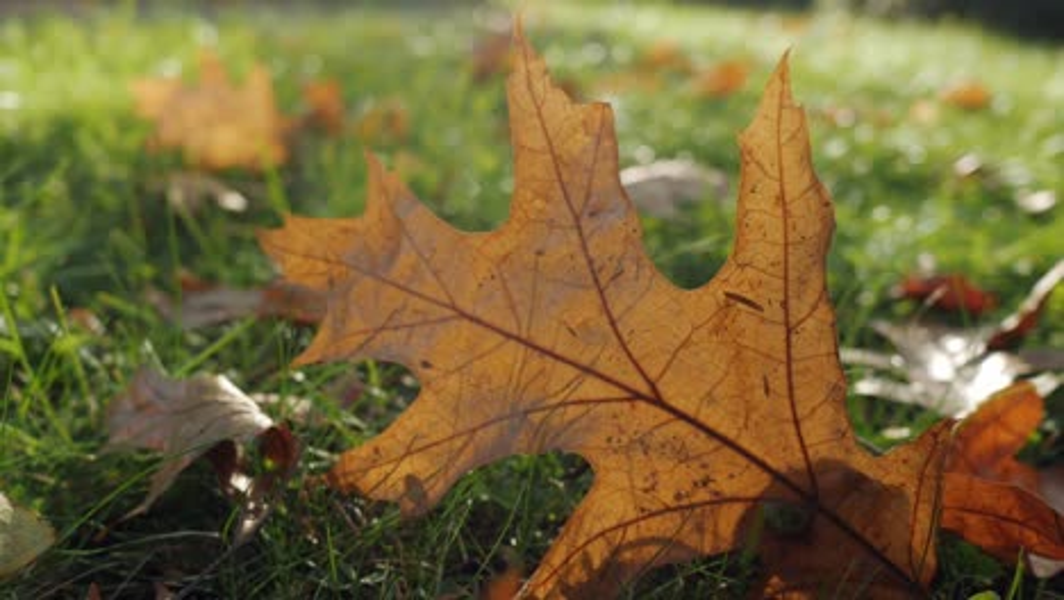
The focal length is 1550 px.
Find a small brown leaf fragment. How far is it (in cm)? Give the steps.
Location: (239, 305)
Edge pixels: (155, 305), (323, 303)
Apparent size = sqrt((323 - 155)^2 + (305 - 303)^2) = 168 px
True size: about 7.6 cm
Distance = focal length * true size / apparent size = 1550 * 7.6 / 168 = 70.1 cm
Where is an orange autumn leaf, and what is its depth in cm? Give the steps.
Location: (217, 117)
Edge pixels: (135, 96), (285, 135)
Apparent size = sqrt((285 - 135)^2 + (135 - 96)^2) = 155 px
True size: about 9.6 cm
Distance = focal length * true size / apparent size = 1550 * 9.6 / 155 = 96.0 cm
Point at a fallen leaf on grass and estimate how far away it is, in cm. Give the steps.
Location: (180, 421)
Edge pixels: (110, 435), (258, 405)
Apparent size = sqrt((258 - 110)^2 + (435 - 405)^2) = 151 px
True size: about 5.6 cm
Distance = focal length * true size / apparent size = 1550 * 5.6 / 151 = 57.5 cm
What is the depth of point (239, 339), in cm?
69.9
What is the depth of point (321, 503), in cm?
56.3
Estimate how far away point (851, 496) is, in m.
0.515
